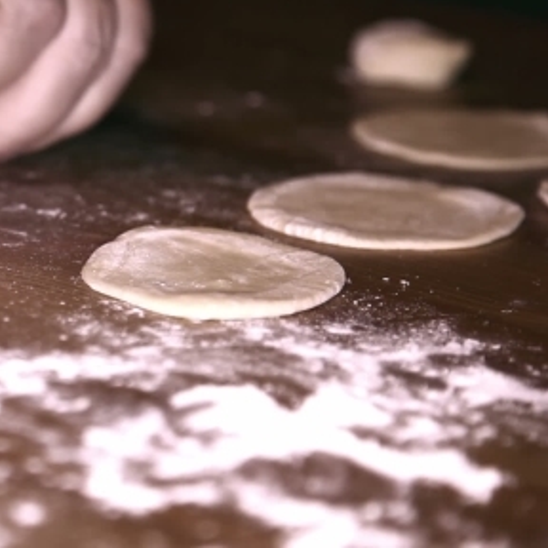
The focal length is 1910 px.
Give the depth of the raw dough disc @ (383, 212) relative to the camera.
24.8 inches.
